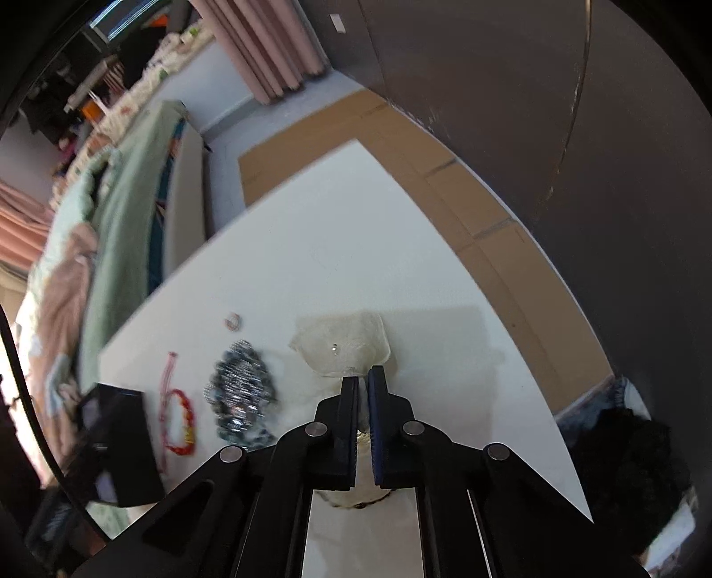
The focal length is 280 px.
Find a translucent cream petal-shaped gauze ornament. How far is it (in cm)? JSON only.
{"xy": [342, 344], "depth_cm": 14.3}
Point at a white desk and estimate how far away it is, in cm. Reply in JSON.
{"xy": [337, 248], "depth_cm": 17.9}
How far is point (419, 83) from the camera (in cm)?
59.7
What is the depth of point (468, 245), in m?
0.614
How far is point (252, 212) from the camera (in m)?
0.222
